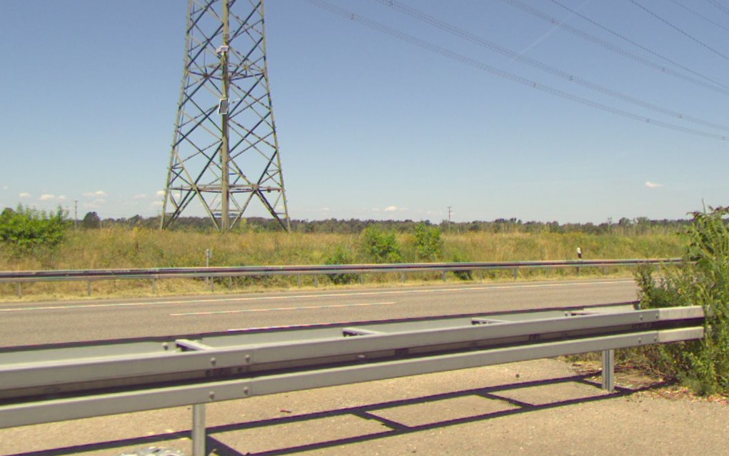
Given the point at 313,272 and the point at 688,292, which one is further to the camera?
the point at 313,272

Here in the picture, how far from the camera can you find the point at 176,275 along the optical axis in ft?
82.3

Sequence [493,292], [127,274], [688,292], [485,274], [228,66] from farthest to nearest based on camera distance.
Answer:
[228,66]
[485,274]
[127,274]
[493,292]
[688,292]

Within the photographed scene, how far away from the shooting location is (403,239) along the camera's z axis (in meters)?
32.5

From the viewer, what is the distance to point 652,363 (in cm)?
721

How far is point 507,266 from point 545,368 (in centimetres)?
2645

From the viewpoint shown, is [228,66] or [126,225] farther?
[228,66]

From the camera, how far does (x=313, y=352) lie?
4484 mm

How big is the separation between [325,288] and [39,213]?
38.8ft

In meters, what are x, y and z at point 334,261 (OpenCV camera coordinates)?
(-1.13, 1.18, 25.76)

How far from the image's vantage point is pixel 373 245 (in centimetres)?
3084

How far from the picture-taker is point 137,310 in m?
14.3

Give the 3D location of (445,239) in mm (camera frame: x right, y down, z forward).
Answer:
(3867, 508, 34002)

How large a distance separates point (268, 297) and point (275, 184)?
29.8m

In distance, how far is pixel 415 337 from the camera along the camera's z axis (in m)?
4.98

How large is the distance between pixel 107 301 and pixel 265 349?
44.7 feet

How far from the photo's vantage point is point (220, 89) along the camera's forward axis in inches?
1910

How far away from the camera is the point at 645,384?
21.7ft

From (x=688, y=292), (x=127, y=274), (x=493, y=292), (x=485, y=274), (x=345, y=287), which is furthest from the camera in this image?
(x=485, y=274)

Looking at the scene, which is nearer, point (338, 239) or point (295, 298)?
point (295, 298)

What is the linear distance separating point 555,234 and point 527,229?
1.58 meters

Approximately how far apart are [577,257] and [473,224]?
690cm

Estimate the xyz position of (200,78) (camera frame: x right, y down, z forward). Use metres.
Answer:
(-10.51, -9.15, 44.19)
